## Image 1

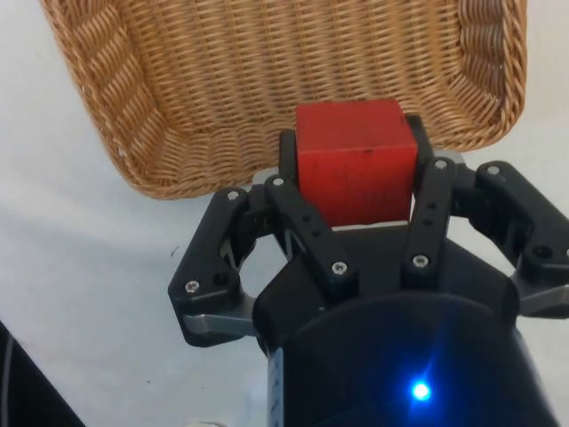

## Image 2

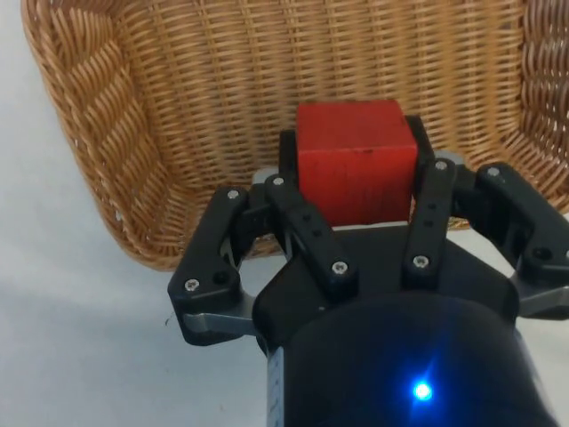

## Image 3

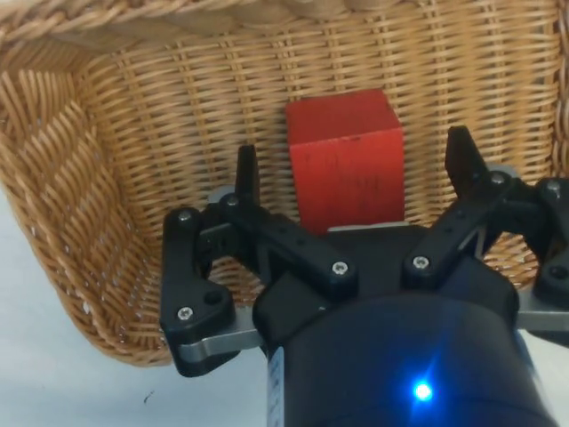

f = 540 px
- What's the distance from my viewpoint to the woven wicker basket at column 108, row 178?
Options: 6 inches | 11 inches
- 11 inches
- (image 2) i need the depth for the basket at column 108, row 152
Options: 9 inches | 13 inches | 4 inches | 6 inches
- 13 inches
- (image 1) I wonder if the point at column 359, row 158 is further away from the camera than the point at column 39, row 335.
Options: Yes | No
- No
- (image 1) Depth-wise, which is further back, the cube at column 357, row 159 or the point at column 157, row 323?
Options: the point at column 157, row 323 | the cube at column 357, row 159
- the point at column 157, row 323
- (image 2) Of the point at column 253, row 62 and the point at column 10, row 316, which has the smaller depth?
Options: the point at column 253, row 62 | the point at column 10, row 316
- the point at column 253, row 62
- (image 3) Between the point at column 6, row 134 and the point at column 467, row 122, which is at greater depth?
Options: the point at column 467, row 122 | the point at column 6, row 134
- the point at column 467, row 122
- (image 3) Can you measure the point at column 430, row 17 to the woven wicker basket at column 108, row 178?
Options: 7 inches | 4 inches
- 7 inches
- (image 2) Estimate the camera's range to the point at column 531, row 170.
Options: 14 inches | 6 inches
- 14 inches
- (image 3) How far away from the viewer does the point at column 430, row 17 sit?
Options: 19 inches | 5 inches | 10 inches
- 10 inches
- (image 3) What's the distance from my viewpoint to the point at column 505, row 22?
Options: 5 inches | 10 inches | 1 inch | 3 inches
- 10 inches
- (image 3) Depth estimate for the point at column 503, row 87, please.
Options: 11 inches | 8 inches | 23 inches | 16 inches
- 11 inches
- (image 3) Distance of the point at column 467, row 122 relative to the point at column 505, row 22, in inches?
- 2 inches
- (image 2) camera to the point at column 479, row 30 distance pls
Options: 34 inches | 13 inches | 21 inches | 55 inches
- 13 inches
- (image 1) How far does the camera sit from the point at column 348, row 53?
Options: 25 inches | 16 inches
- 16 inches
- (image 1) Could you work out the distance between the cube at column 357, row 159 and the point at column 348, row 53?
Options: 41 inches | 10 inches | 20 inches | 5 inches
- 10 inches
